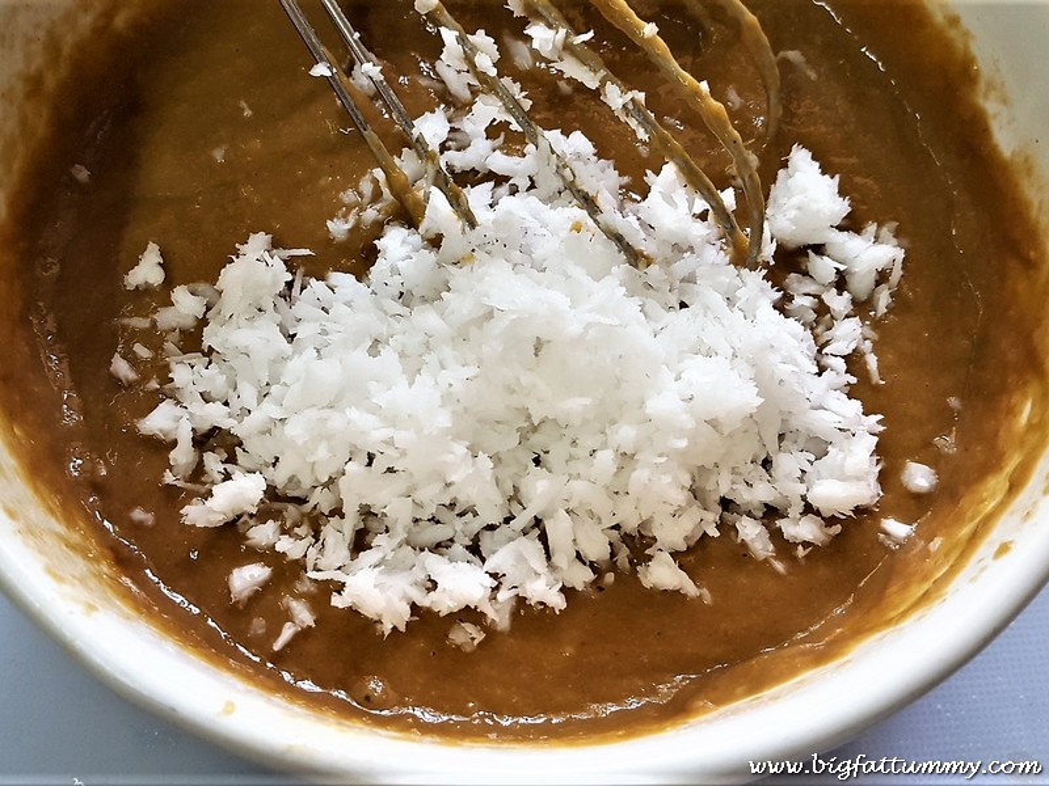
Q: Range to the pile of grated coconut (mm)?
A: 247 mm
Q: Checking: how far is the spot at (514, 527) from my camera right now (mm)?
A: 244 mm
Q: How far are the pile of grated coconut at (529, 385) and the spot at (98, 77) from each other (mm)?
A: 103 mm
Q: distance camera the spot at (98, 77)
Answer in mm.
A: 279 mm
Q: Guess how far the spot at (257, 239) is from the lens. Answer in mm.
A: 260 mm
